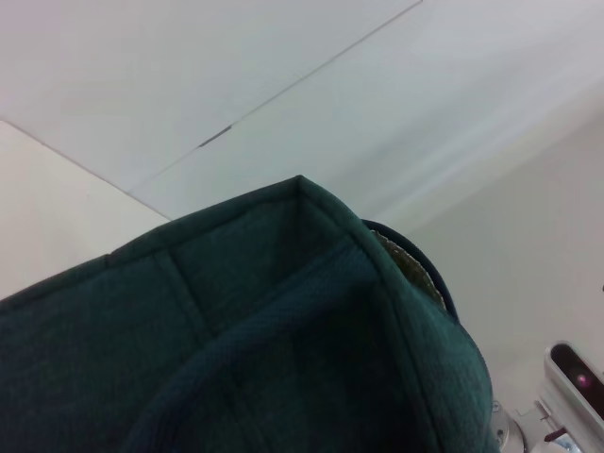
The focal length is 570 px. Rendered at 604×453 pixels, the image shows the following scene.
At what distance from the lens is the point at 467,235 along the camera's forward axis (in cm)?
163.1

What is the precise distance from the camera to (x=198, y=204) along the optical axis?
0.77 meters

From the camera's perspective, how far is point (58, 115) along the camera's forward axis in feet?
1.62

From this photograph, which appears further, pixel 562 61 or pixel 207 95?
pixel 562 61

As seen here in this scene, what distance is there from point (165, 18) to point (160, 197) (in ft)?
0.94

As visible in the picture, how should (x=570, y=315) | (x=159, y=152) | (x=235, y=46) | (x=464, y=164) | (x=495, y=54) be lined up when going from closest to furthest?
(x=235, y=46) < (x=159, y=152) < (x=495, y=54) < (x=464, y=164) < (x=570, y=315)

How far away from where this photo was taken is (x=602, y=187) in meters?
1.62

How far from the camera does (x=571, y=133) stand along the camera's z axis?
163.0 cm

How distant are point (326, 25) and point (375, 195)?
58.9 cm

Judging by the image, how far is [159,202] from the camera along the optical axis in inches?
28.16

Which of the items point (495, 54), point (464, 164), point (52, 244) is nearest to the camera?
point (52, 244)

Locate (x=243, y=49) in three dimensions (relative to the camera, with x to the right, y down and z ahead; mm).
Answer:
(-49, -167, 538)

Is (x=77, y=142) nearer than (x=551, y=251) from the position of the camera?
Yes

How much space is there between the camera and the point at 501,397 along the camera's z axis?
5.165 ft

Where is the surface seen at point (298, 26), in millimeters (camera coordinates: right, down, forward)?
(3, -193, 550)

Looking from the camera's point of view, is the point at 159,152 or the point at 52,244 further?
the point at 159,152

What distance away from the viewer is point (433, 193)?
137.5cm

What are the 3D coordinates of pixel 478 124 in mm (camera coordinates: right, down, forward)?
(341, -197, 1084)

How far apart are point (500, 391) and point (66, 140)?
139.9 centimetres

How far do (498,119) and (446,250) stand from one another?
1.881 ft

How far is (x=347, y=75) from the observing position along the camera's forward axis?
676 millimetres

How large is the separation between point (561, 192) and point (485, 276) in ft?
1.04

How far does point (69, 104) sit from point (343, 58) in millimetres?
298
